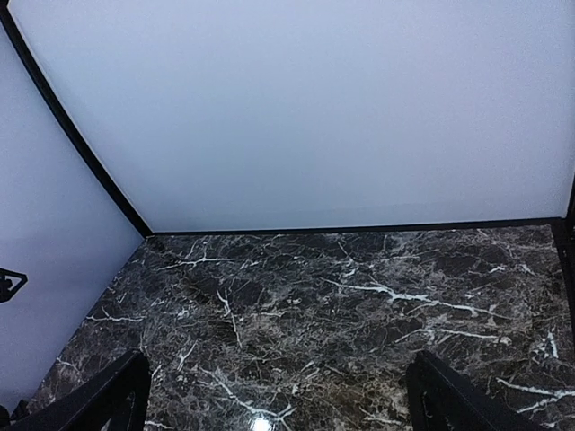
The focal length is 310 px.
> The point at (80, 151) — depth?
I'd say 824 millimetres.
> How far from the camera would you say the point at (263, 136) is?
Depth: 575 millimetres.
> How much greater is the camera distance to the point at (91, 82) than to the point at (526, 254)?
Looks like 262 millimetres.
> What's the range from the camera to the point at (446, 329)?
About 368 millimetres from the camera.
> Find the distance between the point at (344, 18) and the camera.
It's roughly 370 millimetres from the lens.
